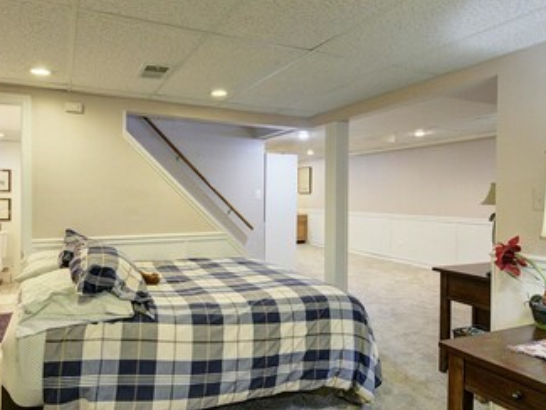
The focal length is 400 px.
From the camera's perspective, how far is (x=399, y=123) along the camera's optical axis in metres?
5.14

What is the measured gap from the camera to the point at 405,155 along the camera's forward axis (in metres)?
7.88

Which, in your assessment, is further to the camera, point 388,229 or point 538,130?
point 388,229

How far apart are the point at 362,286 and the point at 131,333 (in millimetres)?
4440

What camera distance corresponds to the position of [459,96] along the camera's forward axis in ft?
11.5

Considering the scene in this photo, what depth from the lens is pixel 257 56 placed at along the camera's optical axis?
2535 mm

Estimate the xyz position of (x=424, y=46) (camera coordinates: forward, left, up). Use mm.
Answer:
(2458, -845, 922)

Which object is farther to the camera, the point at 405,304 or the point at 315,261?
the point at 315,261

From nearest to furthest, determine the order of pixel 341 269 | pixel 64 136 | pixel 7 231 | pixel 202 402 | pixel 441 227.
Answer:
pixel 202 402 < pixel 64 136 < pixel 341 269 < pixel 7 231 < pixel 441 227

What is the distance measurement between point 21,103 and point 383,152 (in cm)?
674

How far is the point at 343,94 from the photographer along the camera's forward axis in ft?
11.7

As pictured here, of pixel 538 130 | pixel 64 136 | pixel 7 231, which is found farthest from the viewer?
pixel 7 231

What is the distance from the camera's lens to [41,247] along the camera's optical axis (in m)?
3.07

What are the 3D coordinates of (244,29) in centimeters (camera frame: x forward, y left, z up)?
(211, 17, 93)

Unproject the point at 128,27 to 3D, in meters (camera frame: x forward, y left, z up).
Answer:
(2.00, 0.77, 0.93)

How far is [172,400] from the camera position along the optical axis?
1.95 meters

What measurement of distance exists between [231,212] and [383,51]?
3451 mm

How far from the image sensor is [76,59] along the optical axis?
2.42m

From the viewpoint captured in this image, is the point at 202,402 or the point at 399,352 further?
the point at 399,352

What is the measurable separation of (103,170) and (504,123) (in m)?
2.98

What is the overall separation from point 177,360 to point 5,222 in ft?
15.1

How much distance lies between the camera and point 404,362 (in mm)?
3269

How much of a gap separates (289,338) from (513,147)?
1724mm
